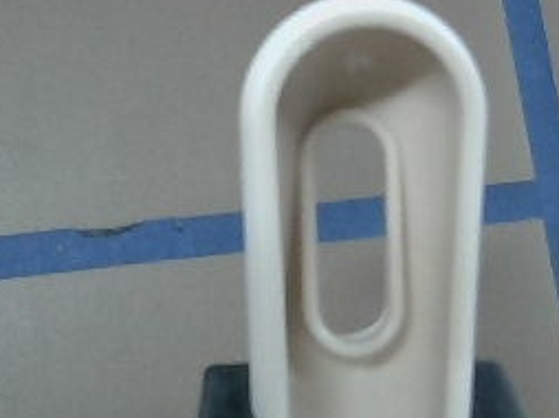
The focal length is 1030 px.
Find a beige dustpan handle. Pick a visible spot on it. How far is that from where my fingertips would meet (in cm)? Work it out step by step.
Where the fingertips would meet: pixel (357, 413), depth ≈ 15.9 cm
Beige dustpan handle: pixel (362, 410), depth ≈ 15.2 cm
Forward = object depth − fingertip depth = 15.2 − 15.9 = -0.7 cm
Right of the fingertips ≈ 0.0 cm
Down from the fingertips ≈ -0.2 cm
Distance = √(forward² + right² + down²) = √((-0.7)² + 0.0² + (-0.2)²) = 0.7 cm
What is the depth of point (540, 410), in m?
0.242
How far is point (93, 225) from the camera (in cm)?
24.3
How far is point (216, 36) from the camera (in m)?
0.256
